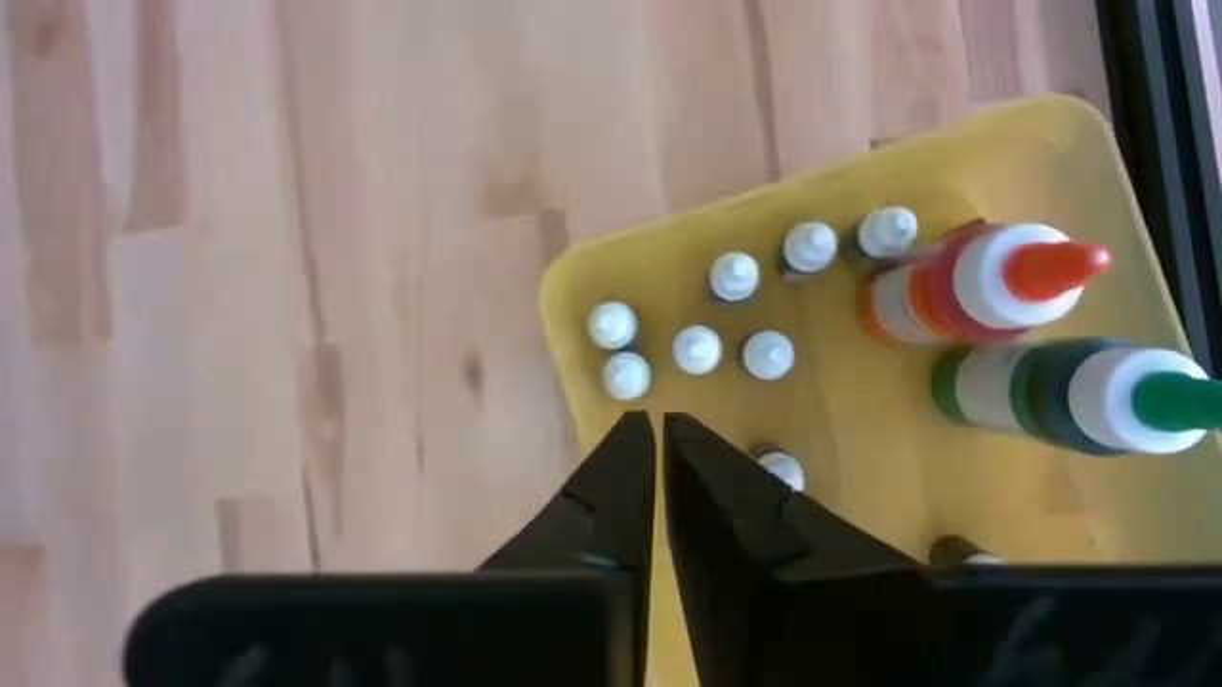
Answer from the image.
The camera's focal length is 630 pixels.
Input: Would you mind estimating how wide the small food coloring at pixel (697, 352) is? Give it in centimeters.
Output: 1.8 cm
